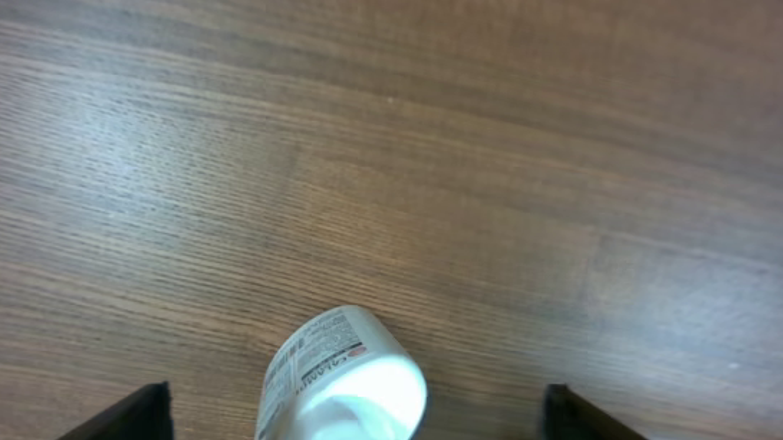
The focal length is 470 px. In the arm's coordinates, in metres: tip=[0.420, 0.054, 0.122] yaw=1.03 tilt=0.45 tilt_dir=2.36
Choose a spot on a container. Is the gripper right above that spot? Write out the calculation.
Container: pixel (344, 386)
Going straight down, the gripper lands at: (331, 331)
Gap right in the picture: about 0.002 m
Gap up in the picture: about -0.008 m
Picture right, in the arm's axes = (cos(yaw), sin(yaw)) = (cos(1.03), sin(1.03)) = (0.515, 0.857)
Picture up, in the arm's axes = (-sin(yaw), cos(yaw)) = (-0.857, 0.515)
Move = gap right * picture right + gap up * picture up = 0.002 * (0.515, 0.857) + (-0.008) * (-0.857, 0.515) = (0.008, -0.002) m
Goal = tip + move = (0.420, 0.054) + (0.008, -0.002) = (0.428, 0.052) m
Length of the move = sqrt(0.008^2 + (-0.002)^2) = 0.008 m
Lined up (within 0.02 m)? 0.008 < 0.02, so yes
